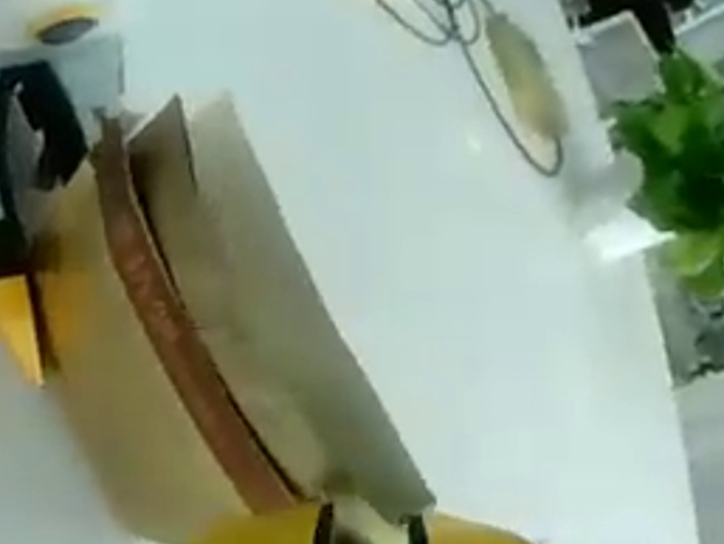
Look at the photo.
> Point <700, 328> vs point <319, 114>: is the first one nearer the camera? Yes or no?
No.
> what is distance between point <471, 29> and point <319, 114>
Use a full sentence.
A string stretched from point <471, 29> to point <319, 114> would measure 47.9 centimeters.
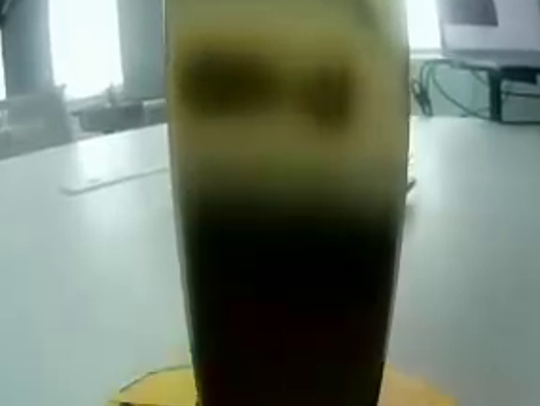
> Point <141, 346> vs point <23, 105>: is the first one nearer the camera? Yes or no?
Yes.
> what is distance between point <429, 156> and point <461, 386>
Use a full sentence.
A string stretched from point <429, 156> to point <461, 386> would measure 42.5 centimeters.
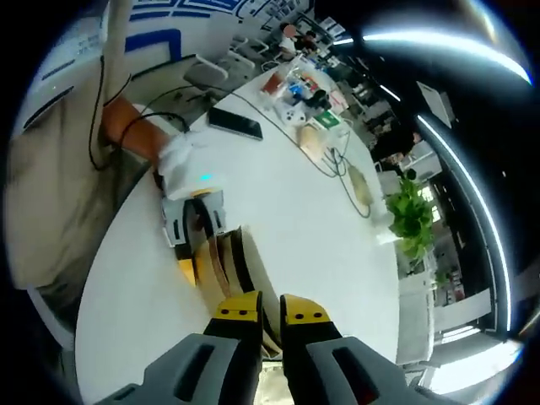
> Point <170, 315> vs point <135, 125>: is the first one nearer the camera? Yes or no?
Yes.
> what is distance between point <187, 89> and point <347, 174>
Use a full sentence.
A string stretched from point <187, 89> to point <347, 174> would measure 171.1 centimeters.
